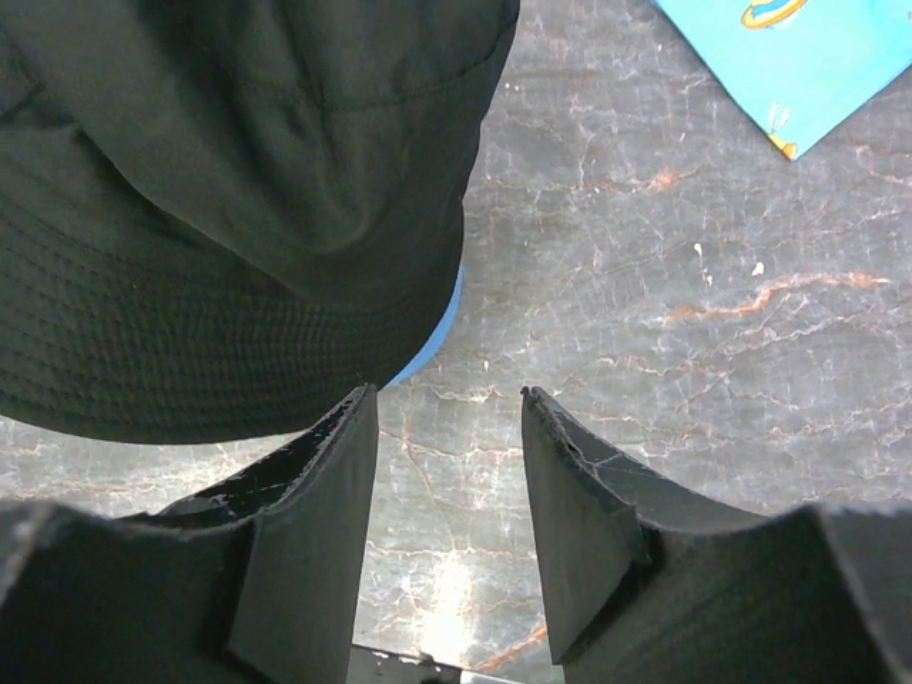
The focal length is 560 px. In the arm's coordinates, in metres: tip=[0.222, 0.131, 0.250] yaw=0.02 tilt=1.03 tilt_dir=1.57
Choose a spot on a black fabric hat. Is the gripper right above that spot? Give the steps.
Black fabric hat: at (235, 177)
Spot straight below the gripper: (443, 415)
Offset right in the picture ≈ -0.056 m
Offset up in the picture ≈ 0.059 m
Picture right, in the arm's axes = (cos(yaw), sin(yaw)) = (cos(0.02), sin(0.02)) = (1.000, 0.020)
Picture up, in the arm's axes = (-sin(yaw), cos(yaw)) = (-0.020, 1.000)
Move = offset right × picture right + offset up × picture up = -0.056 × (1.000, 0.020) + 0.059 × (-0.020, 1.000) = (-0.057, 0.058) m
Target = tip + move = (0.222, 0.131) + (-0.057, 0.058) = (0.165, 0.189) m
Length of the move = √((-0.057)² + 0.058²) = 0.081 m
Lined up (within 0.02 m)? 0.081 ≥ 0.02, so no
